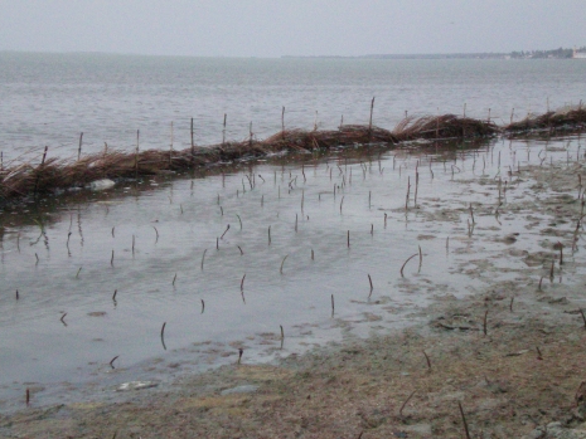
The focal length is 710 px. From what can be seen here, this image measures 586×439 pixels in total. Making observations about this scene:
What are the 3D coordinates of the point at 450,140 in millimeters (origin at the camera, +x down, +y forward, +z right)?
(-2594, 23095, 5146)

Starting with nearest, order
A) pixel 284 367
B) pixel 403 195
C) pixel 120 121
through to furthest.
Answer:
pixel 284 367, pixel 403 195, pixel 120 121

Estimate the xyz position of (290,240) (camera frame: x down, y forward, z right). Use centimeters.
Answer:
(28, 928, -3)

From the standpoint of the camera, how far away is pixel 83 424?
4.26m

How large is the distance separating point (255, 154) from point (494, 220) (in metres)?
10.0

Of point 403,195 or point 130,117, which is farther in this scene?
point 130,117

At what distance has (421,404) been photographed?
415 cm

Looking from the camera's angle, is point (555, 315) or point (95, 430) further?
point (555, 315)

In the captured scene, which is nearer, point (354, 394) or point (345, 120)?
point (354, 394)

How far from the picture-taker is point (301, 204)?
11489 millimetres

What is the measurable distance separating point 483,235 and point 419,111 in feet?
113

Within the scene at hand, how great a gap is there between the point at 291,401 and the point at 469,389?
1092 mm

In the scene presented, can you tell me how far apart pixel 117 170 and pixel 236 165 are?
11.1ft

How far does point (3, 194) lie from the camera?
41.2 ft

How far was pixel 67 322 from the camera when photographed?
21.0ft

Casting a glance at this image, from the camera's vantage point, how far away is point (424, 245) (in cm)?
864

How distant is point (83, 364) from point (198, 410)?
143cm

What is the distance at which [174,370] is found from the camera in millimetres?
5179

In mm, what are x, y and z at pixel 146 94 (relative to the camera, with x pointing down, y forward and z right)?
(-10275, 59296, -12019)

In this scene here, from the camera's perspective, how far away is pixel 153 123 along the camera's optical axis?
33.0 meters

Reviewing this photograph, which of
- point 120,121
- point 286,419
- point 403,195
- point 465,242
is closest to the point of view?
point 286,419

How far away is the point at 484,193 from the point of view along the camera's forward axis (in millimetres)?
12381

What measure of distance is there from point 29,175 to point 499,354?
1053cm
